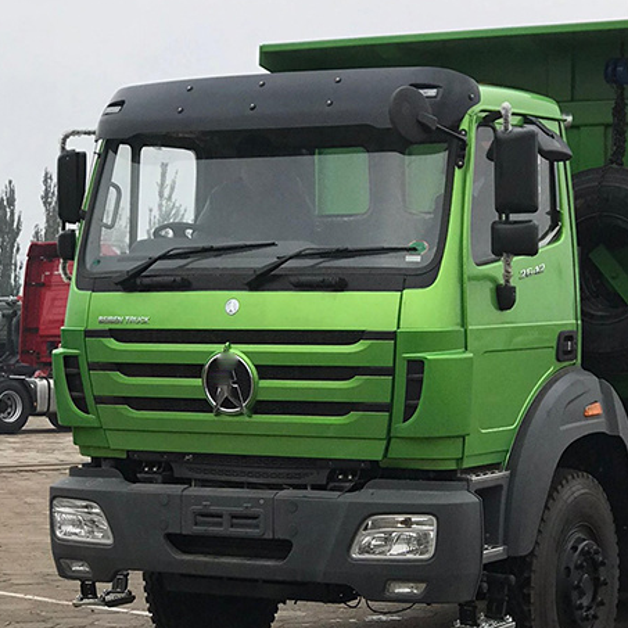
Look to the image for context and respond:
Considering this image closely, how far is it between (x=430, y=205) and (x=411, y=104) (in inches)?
17.5

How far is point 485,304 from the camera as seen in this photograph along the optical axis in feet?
26.3

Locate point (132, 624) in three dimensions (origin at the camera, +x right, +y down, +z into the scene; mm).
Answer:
(-1063, 1818, 10737)

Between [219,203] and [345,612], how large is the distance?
364cm

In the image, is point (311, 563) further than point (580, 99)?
No

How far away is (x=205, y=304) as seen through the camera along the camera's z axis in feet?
26.7

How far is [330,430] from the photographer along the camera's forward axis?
7920 millimetres

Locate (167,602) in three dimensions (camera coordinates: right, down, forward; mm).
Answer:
(-755, 1481, 9417)

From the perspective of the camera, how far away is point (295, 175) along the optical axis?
27.2 ft

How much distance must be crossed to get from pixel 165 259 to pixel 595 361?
255 cm

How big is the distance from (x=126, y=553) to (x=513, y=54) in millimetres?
3611

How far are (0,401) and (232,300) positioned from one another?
24207mm

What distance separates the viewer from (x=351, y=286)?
7.89 metres

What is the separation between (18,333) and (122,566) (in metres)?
26.2

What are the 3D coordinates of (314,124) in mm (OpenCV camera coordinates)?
(0, -849, 8237)

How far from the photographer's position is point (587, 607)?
8.77 meters

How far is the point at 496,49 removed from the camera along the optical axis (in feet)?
32.8

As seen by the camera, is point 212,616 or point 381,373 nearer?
point 381,373

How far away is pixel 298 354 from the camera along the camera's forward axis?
26.0ft

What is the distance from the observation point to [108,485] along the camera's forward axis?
27.9 ft

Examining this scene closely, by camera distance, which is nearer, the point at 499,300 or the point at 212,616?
the point at 499,300
